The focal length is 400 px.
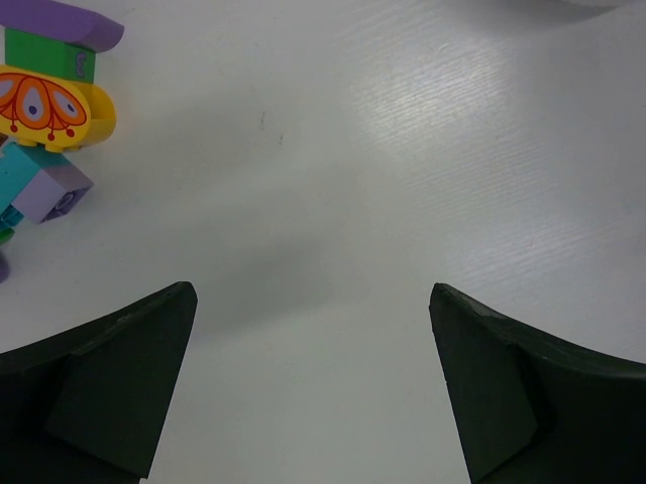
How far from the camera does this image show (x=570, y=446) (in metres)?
0.066

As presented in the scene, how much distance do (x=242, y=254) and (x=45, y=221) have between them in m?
0.125

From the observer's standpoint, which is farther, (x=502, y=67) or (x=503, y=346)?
(x=502, y=67)

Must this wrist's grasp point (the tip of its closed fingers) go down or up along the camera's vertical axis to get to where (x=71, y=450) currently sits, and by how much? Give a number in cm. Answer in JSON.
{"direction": "down", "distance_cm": 2.5}

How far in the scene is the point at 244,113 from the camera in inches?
10.00

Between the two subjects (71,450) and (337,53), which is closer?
(71,450)

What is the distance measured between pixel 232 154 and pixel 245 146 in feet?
0.034

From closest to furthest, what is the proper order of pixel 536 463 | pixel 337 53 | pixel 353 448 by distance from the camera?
1. pixel 536 463
2. pixel 337 53
3. pixel 353 448

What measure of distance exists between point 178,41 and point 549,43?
0.232 metres

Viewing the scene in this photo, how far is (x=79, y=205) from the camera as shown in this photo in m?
0.268

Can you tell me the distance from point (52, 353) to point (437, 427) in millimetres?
317

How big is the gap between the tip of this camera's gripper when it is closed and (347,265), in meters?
0.138

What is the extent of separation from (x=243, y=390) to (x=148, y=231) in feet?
0.475

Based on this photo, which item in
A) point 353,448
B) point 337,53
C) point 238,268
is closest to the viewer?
point 337,53

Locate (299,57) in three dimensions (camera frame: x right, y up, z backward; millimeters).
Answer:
(-17, 118, -245)

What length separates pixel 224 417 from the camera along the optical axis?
0.323 metres

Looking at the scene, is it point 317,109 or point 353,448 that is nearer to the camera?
point 317,109

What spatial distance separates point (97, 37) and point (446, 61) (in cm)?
20.8

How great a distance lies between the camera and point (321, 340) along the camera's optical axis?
303 millimetres

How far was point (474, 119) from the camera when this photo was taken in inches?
10.13

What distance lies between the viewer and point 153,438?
0.384 feet

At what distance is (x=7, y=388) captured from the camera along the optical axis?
64 millimetres

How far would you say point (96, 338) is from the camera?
9.1cm

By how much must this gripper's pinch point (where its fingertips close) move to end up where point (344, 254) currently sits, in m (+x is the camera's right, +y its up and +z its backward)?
(0.019, 0.011, -0.134)

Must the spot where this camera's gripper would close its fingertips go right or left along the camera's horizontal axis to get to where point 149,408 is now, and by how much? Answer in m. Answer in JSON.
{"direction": "left", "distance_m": 0.045}

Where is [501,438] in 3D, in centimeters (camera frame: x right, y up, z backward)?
(4.1, -4.4, -9.0)

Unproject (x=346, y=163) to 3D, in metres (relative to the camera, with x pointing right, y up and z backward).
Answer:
(0.014, 0.056, -0.265)
